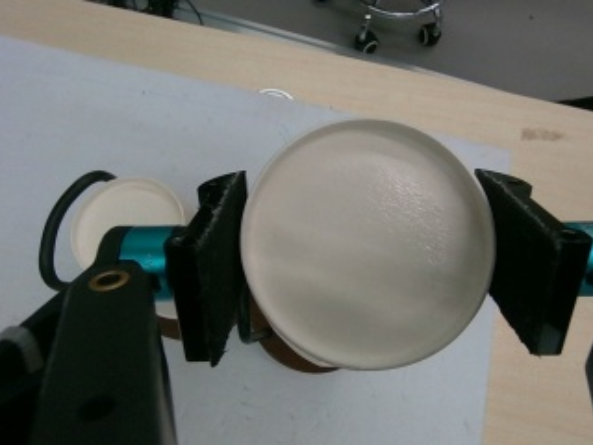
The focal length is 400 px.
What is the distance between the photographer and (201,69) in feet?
1.365

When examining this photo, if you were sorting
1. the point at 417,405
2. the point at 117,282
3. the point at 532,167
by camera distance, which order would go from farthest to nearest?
the point at 532,167 → the point at 417,405 → the point at 117,282

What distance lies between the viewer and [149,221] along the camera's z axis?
0.203 meters

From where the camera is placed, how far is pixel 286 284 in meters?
0.094

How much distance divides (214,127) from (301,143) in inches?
11.64

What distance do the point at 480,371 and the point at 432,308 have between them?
267 mm

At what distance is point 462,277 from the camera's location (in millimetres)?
91

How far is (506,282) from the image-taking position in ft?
0.297

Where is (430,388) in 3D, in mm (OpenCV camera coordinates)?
(106, 130, 308)

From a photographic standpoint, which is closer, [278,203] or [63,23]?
[278,203]

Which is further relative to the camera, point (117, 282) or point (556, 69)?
point (556, 69)

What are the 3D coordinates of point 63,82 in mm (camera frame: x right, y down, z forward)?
(-216, -131, 392)

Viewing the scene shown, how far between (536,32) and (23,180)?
1.399m

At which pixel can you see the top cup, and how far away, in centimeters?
(365, 253), 9.4 centimeters

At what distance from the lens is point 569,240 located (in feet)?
0.233

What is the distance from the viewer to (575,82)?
3.739 feet

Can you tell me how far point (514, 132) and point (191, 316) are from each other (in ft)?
1.333

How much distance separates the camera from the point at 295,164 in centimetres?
9.8
